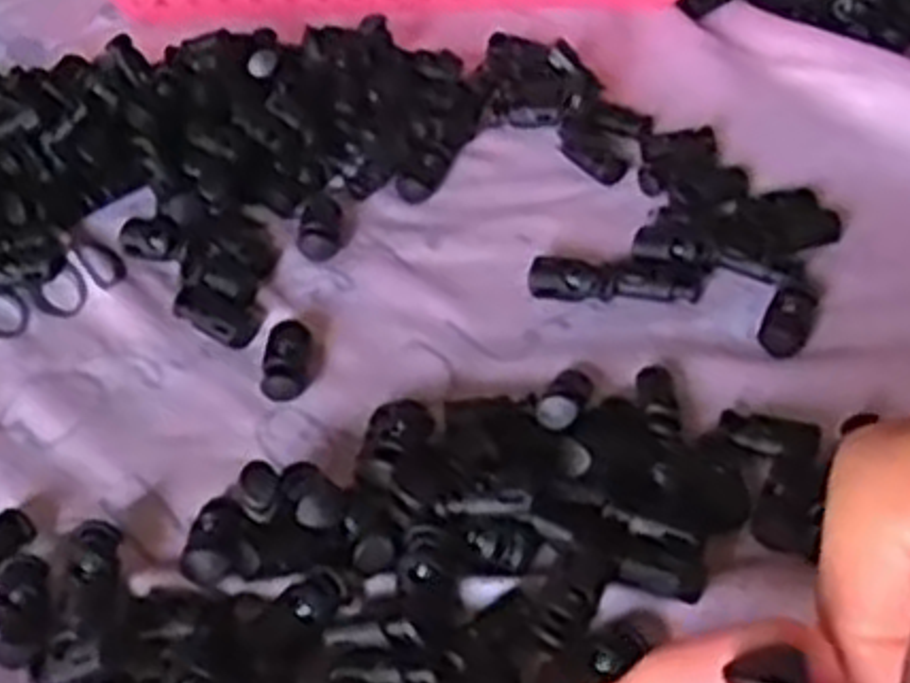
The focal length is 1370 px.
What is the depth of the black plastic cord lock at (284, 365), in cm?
42.5
